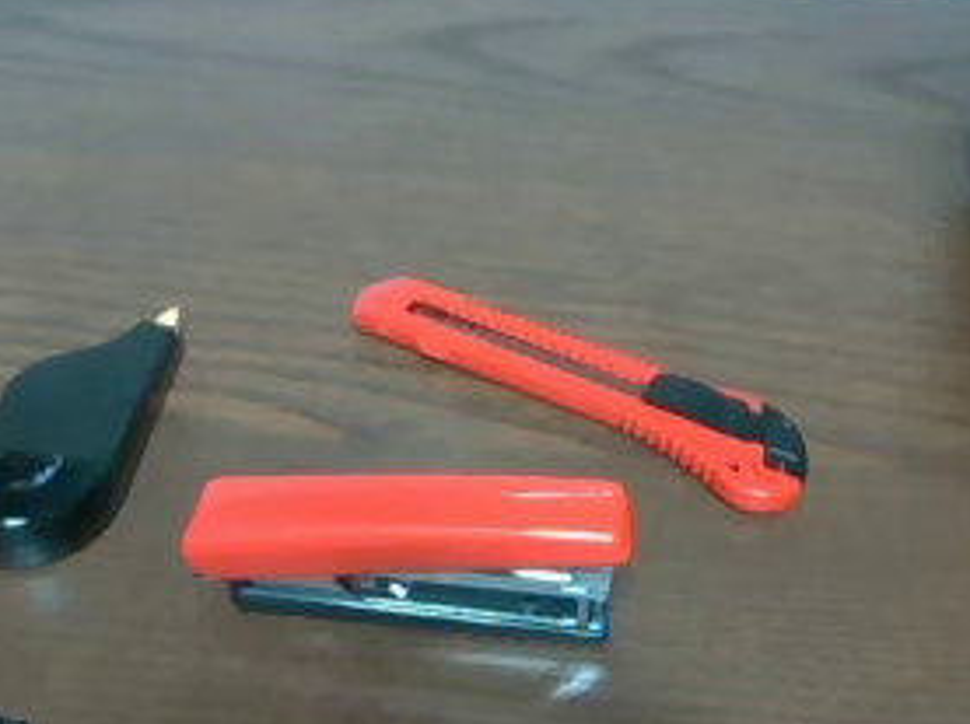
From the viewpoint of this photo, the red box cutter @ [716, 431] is 32 cm away.
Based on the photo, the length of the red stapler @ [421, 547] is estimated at 10 cm.
